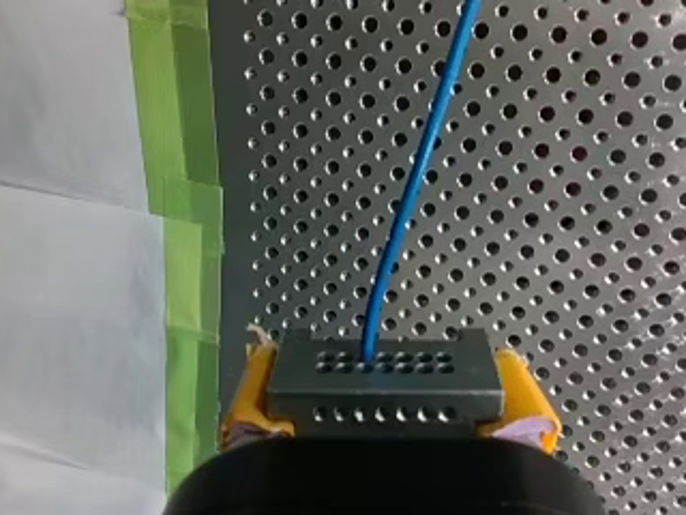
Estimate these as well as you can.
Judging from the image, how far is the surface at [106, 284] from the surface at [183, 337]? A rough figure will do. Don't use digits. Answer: Sixty-seven millimetres.
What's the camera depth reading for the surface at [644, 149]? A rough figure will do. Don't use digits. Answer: Three hundred forty-three millimetres.
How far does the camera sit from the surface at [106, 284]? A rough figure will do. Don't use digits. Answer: Four hundred seventy millimetres.
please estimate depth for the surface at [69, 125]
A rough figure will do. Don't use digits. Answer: Four hundred twenty-eight millimetres.
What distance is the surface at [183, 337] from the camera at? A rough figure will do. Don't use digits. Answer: Four hundred sixty-five millimetres.
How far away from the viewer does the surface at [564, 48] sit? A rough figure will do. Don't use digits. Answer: Three hundred thirty-six millimetres.
